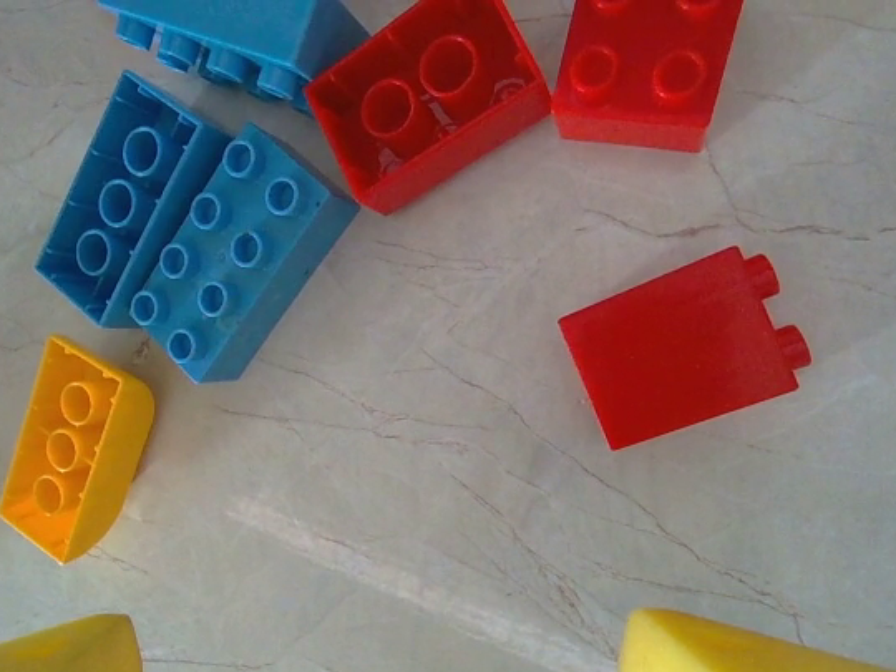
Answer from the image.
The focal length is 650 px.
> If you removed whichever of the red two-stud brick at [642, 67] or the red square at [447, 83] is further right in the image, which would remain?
the red square
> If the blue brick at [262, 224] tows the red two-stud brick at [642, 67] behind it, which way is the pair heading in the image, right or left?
left
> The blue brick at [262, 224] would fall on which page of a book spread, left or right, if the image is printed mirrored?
right
